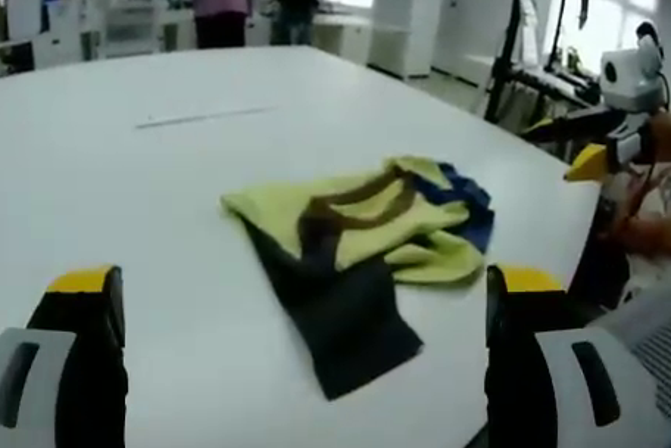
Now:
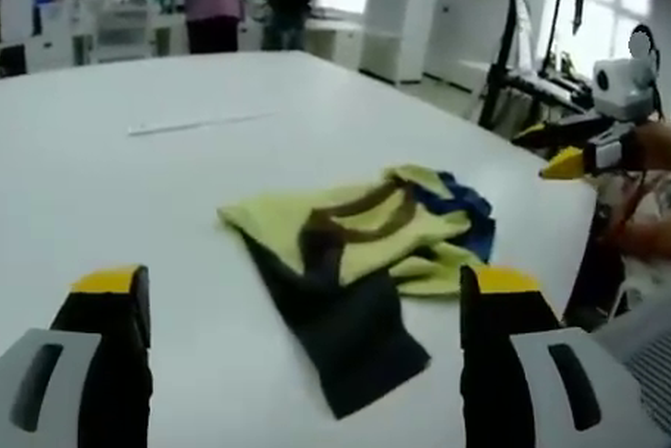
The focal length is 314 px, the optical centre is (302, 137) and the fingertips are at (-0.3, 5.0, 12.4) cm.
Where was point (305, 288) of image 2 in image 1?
[302, 273]
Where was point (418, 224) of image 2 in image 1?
[416, 213]
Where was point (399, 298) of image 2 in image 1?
[394, 285]
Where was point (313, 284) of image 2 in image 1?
[310, 270]
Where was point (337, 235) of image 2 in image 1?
[335, 222]
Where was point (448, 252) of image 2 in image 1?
[444, 241]
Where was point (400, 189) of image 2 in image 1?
[400, 179]
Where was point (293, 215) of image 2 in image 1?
[293, 203]
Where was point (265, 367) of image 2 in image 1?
[261, 351]
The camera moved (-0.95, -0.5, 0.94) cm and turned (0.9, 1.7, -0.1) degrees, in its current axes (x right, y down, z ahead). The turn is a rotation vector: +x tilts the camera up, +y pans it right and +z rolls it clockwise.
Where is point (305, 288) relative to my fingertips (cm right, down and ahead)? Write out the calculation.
Match in image 1: (302, 273)
Lens distortion: small
With the camera's turn undone = (302, 273) rotated by (-0.9, -1.7, 0.1) degrees = (292, 279)
Parallax in x = 292 - 305 = -13 px
Pixels from centre = 292 - 302 = -10 px
Depth = (focal length * move right - pixels from centre * move ahead) / parallax = (314 * (-0.95) - (-10) * 0.94) / (-13) = (-298.3 - (-9.4)) / (-13) = -288.9 / (-13) = 22.2 cm
Right of the camera ≈ 0.2 cm
Down from the camera ≈ 11.6 cm
From the fingertips = (right, down, depth) - fingertips = (0.2, 11.6, 22.2) - (-0.3, 5.0, 12.4) = (0.5, 6.6, 9.8) cm
Between the fingers? no
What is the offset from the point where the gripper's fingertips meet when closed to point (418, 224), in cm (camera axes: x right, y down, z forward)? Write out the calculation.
Match in image 1: (416, 213)
Lens distortion: too large to triangulate
Estimated depth ≈ 30.5 cm
Right of the camera ≈ 12.2 cm
Down from the camera ≈ 9.2 cm
From the fingertips = (right, down, depth) - fingertips = (12.2, 9.2, 30.5) - (-0.3, 5.0, 12.4) = (12.5, 4.2, 18.1) cm
Between the fingers? no
